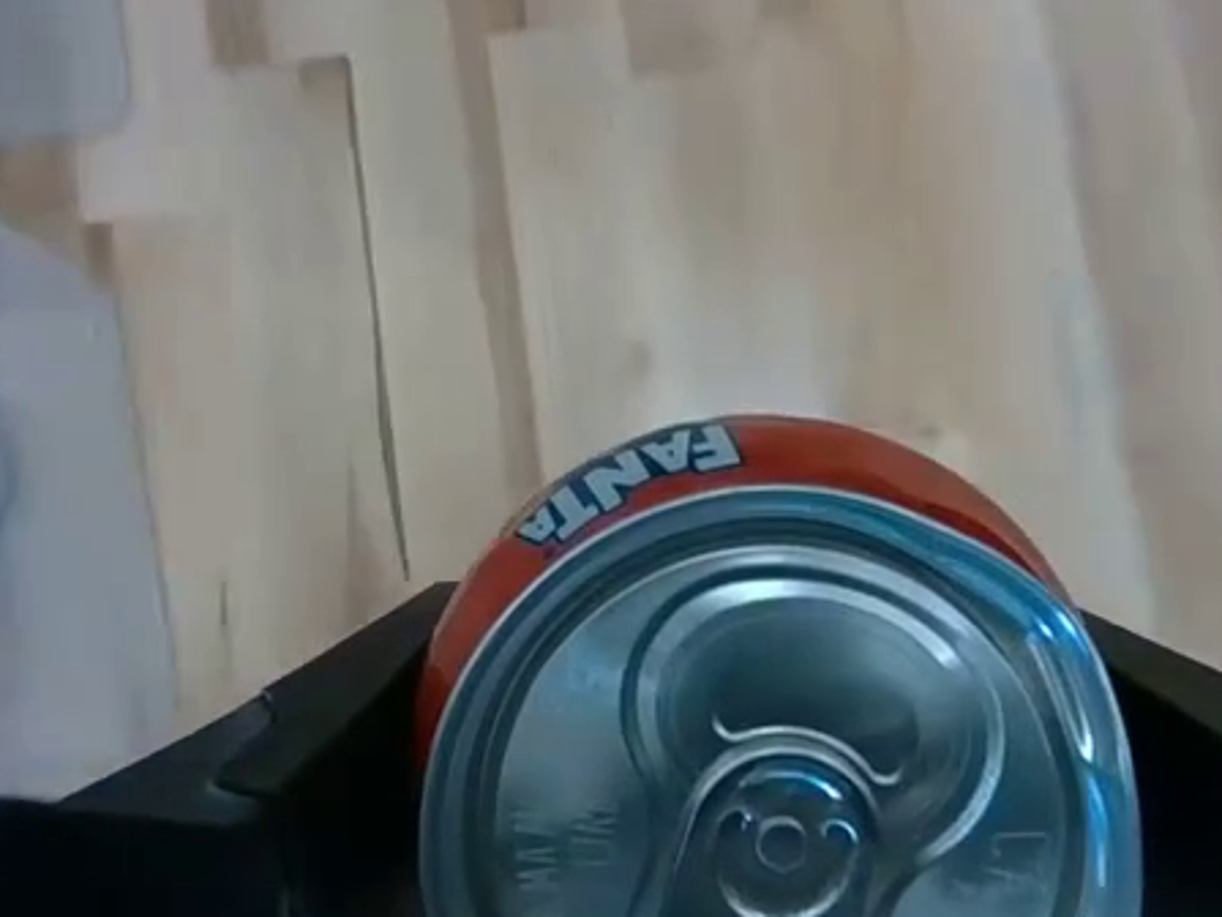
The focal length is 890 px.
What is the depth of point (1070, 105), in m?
0.281
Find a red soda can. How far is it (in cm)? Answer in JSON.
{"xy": [770, 732], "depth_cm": 7.4}
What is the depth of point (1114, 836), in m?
0.073
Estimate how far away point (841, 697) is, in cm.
7.3
